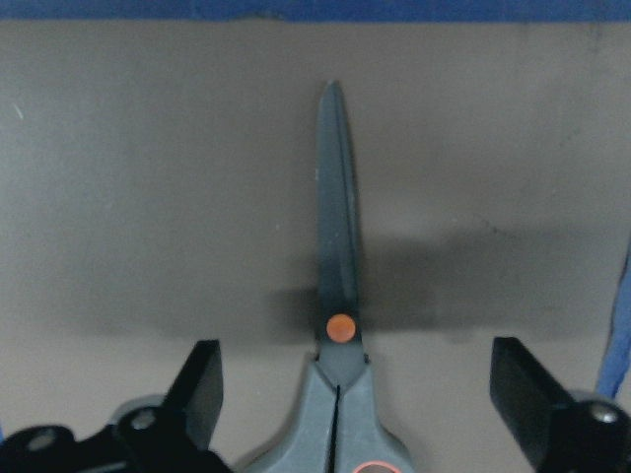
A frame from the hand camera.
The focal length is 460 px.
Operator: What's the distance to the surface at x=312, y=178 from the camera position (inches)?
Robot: 5.9 inches
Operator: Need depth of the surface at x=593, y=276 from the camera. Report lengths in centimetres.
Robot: 16.1 centimetres
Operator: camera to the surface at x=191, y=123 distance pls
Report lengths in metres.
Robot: 0.144 metres
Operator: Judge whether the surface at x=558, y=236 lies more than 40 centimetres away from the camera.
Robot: no
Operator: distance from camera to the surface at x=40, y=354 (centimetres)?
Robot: 16.7 centimetres
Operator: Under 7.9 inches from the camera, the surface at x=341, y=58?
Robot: yes
